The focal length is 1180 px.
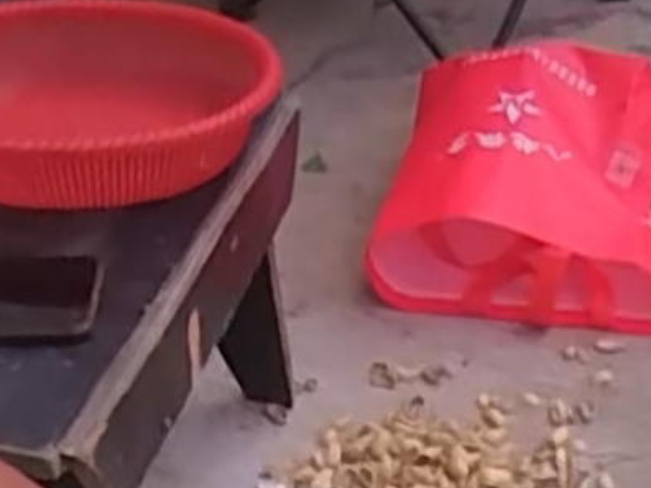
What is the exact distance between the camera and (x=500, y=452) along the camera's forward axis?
3.363ft

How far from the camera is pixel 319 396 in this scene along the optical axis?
1.13 meters

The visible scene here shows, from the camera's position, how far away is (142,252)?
2.400 ft

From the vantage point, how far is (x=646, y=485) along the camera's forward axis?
1.01m

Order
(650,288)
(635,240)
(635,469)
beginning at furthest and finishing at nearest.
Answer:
(635,240) > (650,288) > (635,469)

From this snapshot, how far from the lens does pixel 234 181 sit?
827 millimetres

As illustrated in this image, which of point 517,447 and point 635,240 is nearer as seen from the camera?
point 517,447

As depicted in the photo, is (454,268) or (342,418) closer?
(342,418)

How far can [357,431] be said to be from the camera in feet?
3.42

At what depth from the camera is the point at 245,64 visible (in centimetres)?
92.3

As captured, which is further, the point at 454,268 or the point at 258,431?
the point at 454,268

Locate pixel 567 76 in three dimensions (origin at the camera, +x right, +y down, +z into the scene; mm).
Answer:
(289, -200, 1406)

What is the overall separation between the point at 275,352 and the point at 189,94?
25.3cm

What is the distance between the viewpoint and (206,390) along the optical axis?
3.712 ft

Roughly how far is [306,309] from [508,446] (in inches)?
12.26

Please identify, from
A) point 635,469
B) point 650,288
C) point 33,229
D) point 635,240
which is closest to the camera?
point 33,229

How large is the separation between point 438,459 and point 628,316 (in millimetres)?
317

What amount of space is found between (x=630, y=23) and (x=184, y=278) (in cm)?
157.1

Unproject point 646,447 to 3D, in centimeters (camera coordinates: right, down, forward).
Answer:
(28.7, 18.2, 105.4)

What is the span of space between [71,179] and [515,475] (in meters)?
0.47

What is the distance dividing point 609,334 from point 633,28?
40.32 inches

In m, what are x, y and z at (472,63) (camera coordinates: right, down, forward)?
(0.185, -0.227, 1.480)

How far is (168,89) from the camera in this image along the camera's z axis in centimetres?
100.1
